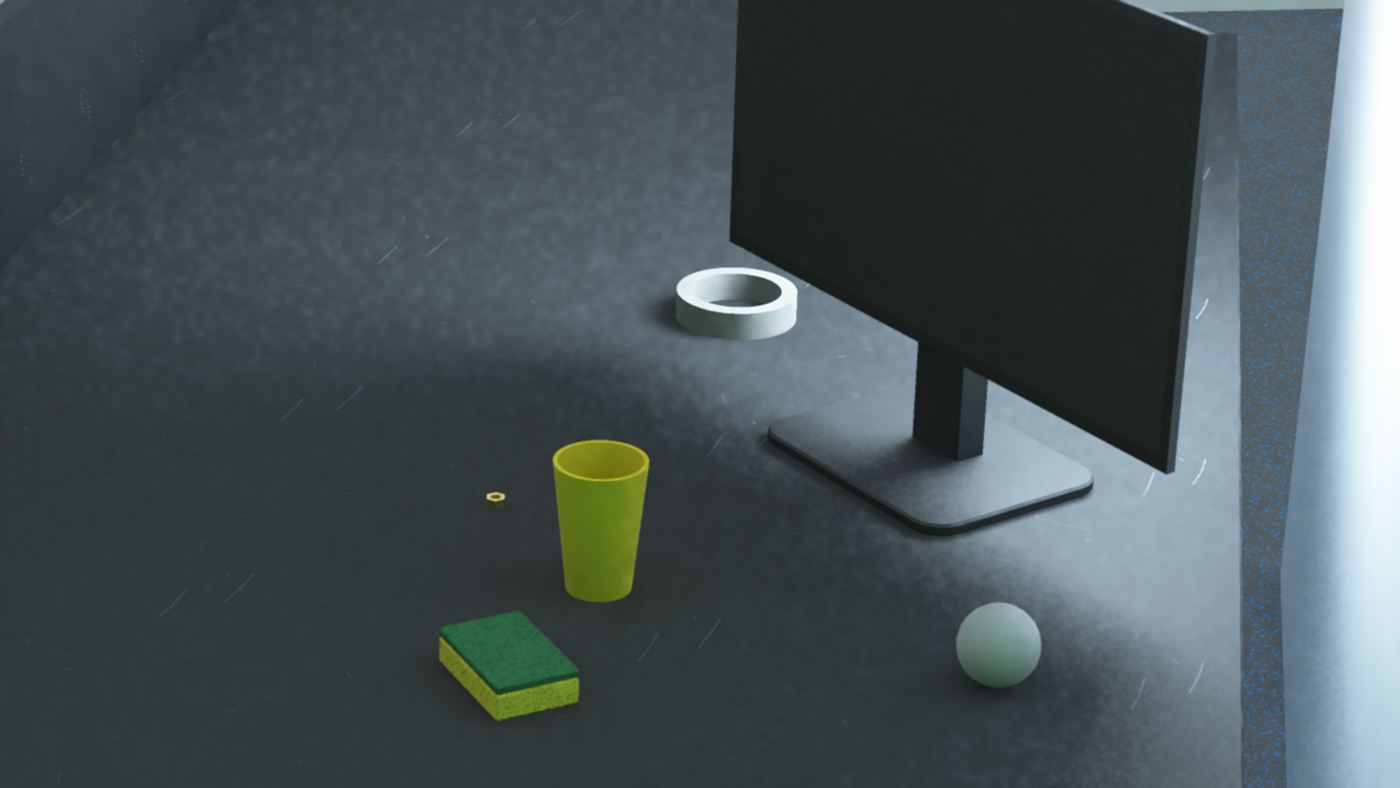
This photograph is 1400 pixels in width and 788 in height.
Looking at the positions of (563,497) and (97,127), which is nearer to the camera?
(563,497)

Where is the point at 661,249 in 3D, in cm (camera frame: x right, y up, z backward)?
(-3.4, 12.7, -301.1)

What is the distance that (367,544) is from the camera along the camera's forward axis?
246.6 centimetres

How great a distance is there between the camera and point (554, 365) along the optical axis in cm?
277.1

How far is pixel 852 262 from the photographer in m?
2.640

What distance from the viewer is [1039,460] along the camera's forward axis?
261.0cm

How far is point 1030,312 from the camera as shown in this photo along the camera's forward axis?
2475 mm

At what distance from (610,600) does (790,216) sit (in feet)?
1.420

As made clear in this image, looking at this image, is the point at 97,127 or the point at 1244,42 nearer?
the point at 97,127

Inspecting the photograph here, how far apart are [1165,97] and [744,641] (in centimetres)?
46.8

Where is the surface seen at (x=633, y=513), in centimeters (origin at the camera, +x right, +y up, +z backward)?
(-4.6, -8.3, -237.3)

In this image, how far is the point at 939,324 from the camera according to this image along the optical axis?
8.421ft

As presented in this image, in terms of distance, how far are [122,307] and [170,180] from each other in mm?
303

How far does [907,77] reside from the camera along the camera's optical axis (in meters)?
2.534

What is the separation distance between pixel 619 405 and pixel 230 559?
0.394 m

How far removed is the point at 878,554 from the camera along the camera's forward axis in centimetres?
247.7

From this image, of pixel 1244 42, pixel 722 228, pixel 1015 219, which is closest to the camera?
pixel 1015 219
